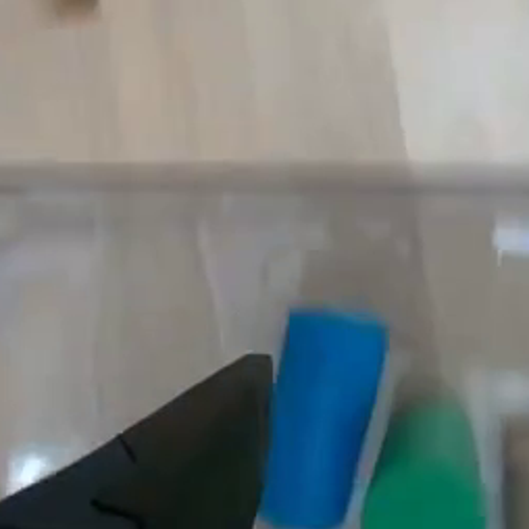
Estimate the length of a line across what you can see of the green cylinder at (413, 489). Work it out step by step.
Actual span: about 3.1 cm
Endpoints: (367, 489), (486, 489)
Apparent span = 486 - 367 = 119 px
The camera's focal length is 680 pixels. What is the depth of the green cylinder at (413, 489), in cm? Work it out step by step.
Depth = focal length * actual span / apparent span = 680 * 3.1 / 119 = 17.7 cm
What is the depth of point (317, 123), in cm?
22.1
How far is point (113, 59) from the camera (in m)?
0.23
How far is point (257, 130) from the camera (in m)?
0.22
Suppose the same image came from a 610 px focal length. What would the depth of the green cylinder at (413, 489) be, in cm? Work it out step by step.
Depth = focal length * actual span / apparent span = 610 * 3.1 / 119 = 15.9 cm
